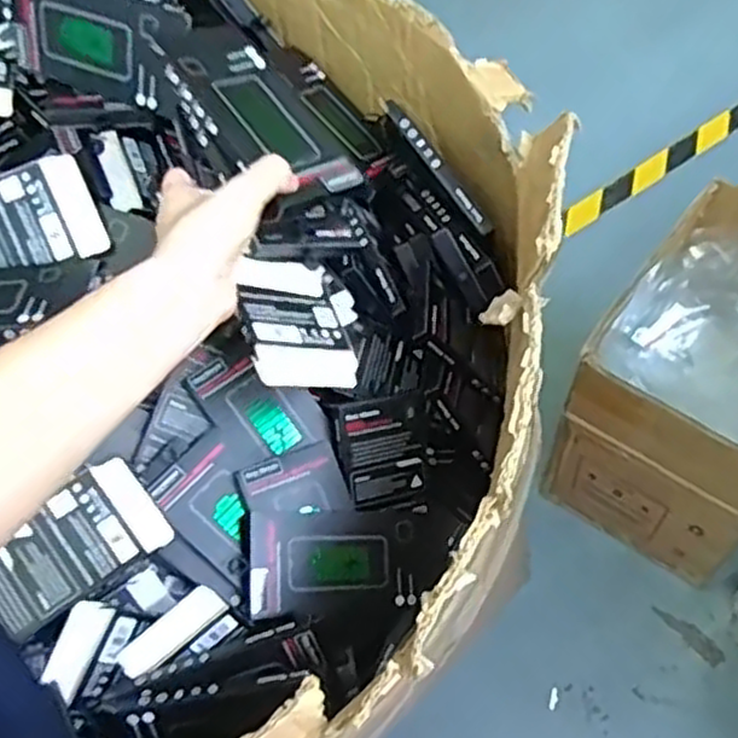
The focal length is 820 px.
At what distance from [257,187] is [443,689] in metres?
0.682

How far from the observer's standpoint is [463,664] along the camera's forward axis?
963 millimetres

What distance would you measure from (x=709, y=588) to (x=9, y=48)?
3.098 ft

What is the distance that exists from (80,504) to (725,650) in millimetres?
781

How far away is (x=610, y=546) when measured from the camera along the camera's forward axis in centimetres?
103.5

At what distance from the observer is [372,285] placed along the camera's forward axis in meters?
0.702

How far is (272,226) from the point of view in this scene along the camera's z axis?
0.540 meters

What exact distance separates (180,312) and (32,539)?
208 millimetres

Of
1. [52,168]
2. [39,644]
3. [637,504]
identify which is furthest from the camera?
[637,504]

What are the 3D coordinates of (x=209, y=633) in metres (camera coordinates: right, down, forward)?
(-0.107, 0.183, 0.550)

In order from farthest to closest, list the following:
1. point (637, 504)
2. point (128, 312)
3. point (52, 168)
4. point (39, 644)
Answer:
point (637, 504), point (52, 168), point (39, 644), point (128, 312)

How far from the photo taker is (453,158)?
0.679m

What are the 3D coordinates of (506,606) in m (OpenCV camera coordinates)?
(0.174, 0.301, 0.988)

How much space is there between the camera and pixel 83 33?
0.669 m

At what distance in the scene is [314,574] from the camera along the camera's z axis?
593 millimetres

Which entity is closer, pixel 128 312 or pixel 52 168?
pixel 128 312

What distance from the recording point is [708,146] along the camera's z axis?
4.537 feet

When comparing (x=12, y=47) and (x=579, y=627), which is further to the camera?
(x=579, y=627)

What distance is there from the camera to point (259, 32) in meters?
0.735

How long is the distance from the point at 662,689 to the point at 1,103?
0.912 m

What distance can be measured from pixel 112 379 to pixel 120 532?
0.534ft

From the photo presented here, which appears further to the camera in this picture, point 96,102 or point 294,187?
point 96,102

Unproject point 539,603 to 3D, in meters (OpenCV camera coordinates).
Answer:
(0.215, 0.297, 0.988)
